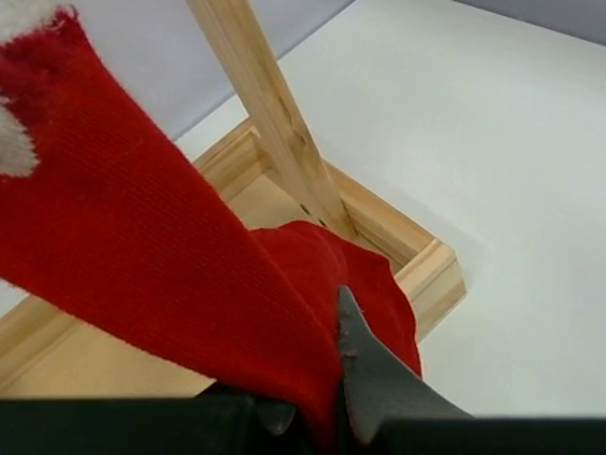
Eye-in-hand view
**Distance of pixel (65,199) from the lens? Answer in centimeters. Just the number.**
6.9

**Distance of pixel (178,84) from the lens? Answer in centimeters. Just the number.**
61.7

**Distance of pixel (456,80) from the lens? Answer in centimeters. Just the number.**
51.1

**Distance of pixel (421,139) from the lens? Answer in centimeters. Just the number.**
48.2

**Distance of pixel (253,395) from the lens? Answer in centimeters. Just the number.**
8.1

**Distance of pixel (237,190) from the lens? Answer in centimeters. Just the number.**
51.0

